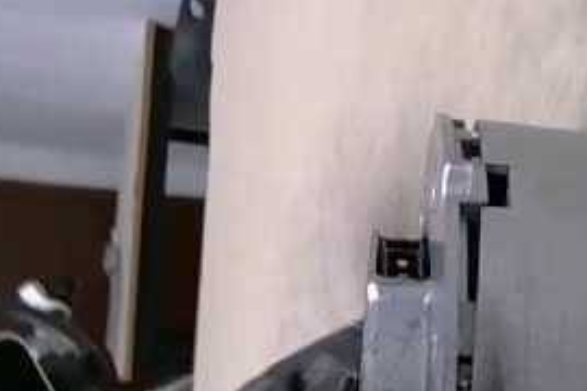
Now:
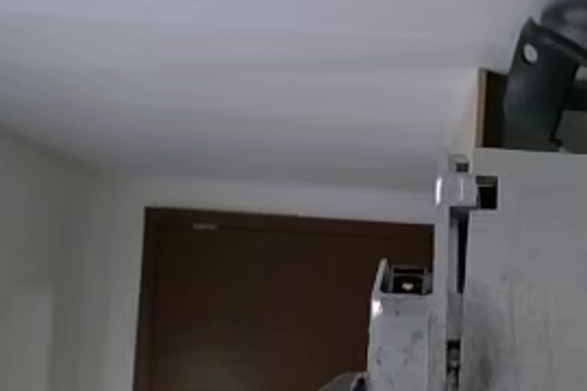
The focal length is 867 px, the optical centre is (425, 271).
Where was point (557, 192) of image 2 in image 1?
moved
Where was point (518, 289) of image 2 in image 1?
moved
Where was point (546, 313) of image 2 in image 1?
moved
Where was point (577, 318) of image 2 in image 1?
moved
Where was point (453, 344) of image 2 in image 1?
on the gripper
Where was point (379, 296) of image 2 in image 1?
on the gripper
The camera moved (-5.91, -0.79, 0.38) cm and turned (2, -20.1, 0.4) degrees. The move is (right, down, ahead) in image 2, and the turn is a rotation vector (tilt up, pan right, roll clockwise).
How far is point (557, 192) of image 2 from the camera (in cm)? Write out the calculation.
In image 1: it moved, so can't triangulate
Depth by eye ≈ 9.0 cm
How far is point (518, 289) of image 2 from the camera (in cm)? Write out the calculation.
In image 1: it moved, so can't triangulate
Depth by eye ≈ 8.4 cm
